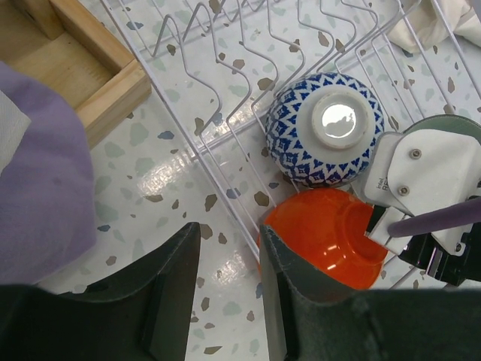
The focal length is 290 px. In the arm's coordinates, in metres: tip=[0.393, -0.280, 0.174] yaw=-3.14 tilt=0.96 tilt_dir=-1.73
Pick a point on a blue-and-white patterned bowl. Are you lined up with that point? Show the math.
Blue-and-white patterned bowl: at (325, 122)
Going straight down, the gripper lands at: (200, 222)
Gap right in the image ~ 0.096 m
Gap up in the image ~ 0.086 m
Image right, in the arm's axes = (cos(yaw), sin(yaw)) = (cos(-3.14), sin(-3.14)) = (-1.000, -0.002)
Image up, in the arm's axes = (-sin(yaw), cos(yaw)) = (0.002, -1.000)
Move = gap right * image right + gap up * image up = 0.096 * (-1.000, -0.002) + 0.086 * (0.002, -1.000) = (-0.096, -0.086) m
New position = tip + move = (0.393, -0.280) + (-0.096, -0.086) = (0.297, -0.366) m
Distance to move = sqrt((-0.096)**2 + (-0.086)**2) = 0.129 m
Lined up (within 0.02 m)? 0.129 >= 0.02, so no
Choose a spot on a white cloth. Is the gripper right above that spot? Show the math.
White cloth: at (460, 15)
Going straight down, the gripper lands at: (200, 222)
Gap right in the image ~ 0.291 m
Gap up in the image ~ 0.240 m
Image right, in the arm's axes = (cos(yaw), sin(yaw)) = (cos(-3.14), sin(-3.14)) = (-1.000, -0.002)
Image up, in the arm's axes = (-sin(yaw), cos(yaw)) = (0.002, -1.000)
Move = gap right * image right + gap up * image up = 0.291 * (-1.000, -0.002) + 0.240 * (0.002, -1.000) = (-0.291, -0.241) m
New position = tip + move = (0.393, -0.280) + (-0.291, -0.241) = (0.102, -0.521) m
Distance to move = sqrt((-0.291)**2 + (-0.241)**2) = 0.378 m
Lined up (within 0.02 m)? 0.378 >= 0.02, so no
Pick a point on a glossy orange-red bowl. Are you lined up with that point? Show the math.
Glossy orange-red bowl: at (321, 222)
Going straight down, the gripper lands at: (200, 222)
Gap right in the image ~ 0.089 m
Gap up in the image ~ 0.002 m
Image right, in the arm's axes = (cos(yaw), sin(yaw)) = (cos(-3.14), sin(-3.14)) = (-1.000, -0.002)
Image up, in the arm's axes = (-sin(yaw), cos(yaw)) = (0.002, -1.000)
Move = gap right * image right + gap up * image up = 0.089 * (-1.000, -0.002) + 0.002 * (0.002, -1.000) = (-0.089, -0.002) m
New position = tip + move = (0.393, -0.280) + (-0.089, -0.002) = (0.304, -0.282) m
Distance to move = sqrt((-0.089)**2 + (-0.002)**2) = 0.089 m
Lined up (within 0.02 m)? 0.089 >= 0.02, so no
